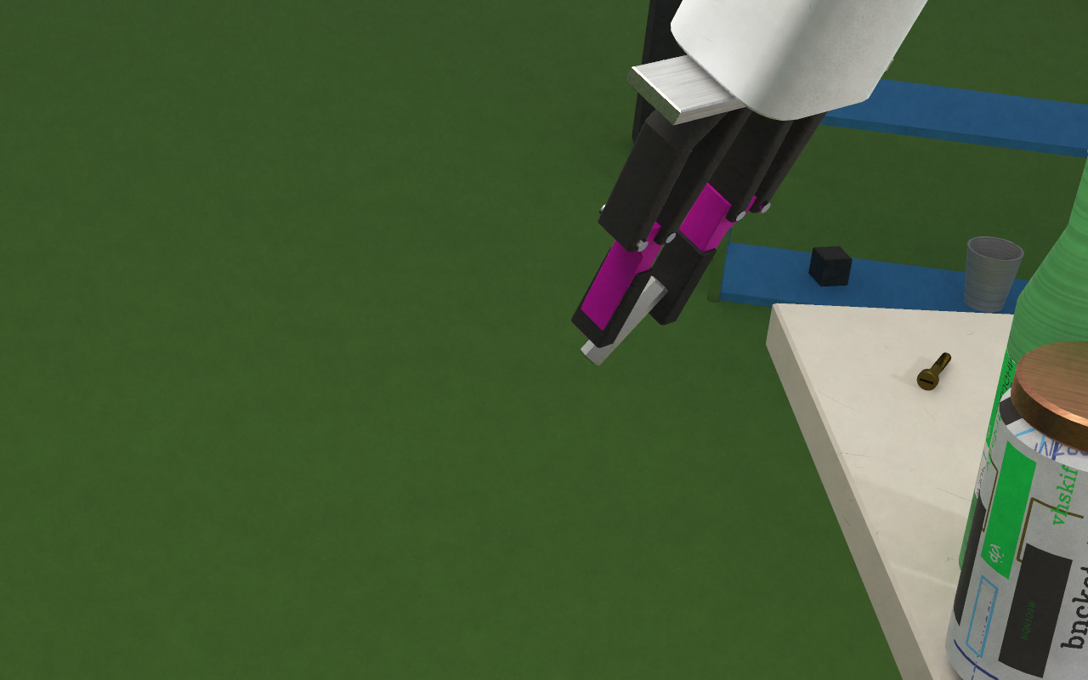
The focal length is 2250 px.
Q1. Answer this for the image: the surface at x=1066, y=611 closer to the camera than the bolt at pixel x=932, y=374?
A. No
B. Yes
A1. B

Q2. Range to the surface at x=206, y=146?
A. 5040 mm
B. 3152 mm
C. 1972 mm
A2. B

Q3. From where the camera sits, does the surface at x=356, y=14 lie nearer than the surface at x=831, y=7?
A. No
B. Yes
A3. A

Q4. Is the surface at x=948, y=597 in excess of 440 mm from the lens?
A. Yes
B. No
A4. A

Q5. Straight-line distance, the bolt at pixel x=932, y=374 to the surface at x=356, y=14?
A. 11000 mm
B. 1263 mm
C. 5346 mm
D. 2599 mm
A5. D

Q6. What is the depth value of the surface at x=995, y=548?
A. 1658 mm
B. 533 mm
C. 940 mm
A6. C

